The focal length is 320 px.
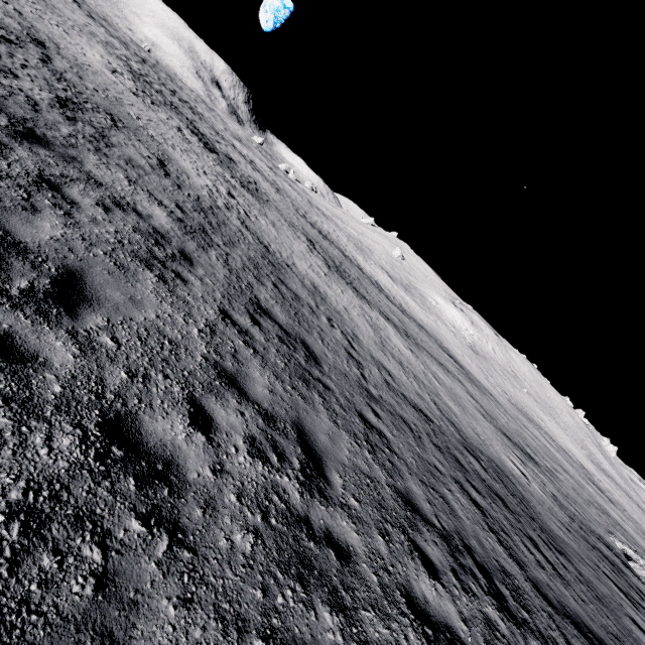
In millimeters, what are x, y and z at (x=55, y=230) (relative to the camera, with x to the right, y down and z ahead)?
(-4239, -1467, 5129)

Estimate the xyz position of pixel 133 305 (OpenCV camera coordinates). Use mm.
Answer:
(-2916, -257, 4977)

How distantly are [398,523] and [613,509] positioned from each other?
49229mm

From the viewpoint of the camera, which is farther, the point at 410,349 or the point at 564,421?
the point at 564,421

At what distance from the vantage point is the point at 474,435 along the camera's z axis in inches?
635

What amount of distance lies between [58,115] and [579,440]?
8102cm

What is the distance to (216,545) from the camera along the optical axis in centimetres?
289

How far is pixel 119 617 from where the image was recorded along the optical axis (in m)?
2.06

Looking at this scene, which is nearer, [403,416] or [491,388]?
[403,416]

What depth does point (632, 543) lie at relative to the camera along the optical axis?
27156 millimetres

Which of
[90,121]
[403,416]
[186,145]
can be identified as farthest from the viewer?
[186,145]

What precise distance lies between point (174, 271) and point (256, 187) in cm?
2616

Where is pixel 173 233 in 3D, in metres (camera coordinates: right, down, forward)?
(-4.11, -2.47, 8.92)

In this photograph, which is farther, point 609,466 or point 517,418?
point 609,466

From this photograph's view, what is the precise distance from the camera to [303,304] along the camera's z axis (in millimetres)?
12641

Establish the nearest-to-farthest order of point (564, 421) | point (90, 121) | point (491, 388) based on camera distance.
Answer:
point (90, 121) → point (491, 388) → point (564, 421)

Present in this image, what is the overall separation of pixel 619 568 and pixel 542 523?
8043 mm

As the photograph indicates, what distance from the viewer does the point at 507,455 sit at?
60.0 feet

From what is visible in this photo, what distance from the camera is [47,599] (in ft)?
6.26

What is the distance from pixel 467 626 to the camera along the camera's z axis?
4426mm

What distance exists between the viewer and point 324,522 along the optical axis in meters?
4.12

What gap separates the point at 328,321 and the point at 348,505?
8919mm

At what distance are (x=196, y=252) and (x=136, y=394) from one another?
615 centimetres
